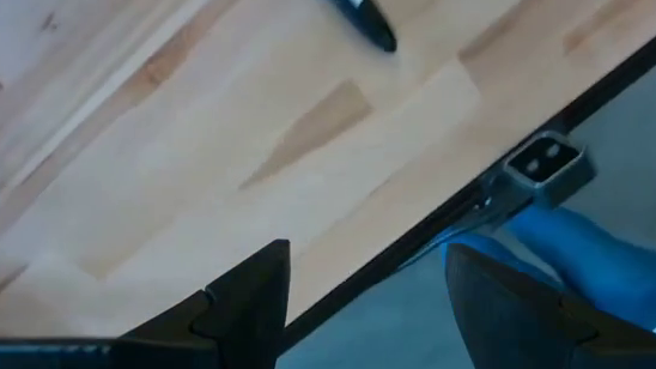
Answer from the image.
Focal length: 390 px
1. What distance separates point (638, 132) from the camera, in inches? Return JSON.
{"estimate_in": 49.9}
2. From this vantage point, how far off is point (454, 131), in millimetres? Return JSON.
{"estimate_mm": 304}
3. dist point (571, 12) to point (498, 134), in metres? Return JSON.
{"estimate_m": 0.100}
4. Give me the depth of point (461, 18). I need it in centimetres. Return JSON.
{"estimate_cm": 27.3}
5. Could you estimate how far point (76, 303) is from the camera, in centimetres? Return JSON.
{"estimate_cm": 30.7}
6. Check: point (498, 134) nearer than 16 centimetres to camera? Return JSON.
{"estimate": false}
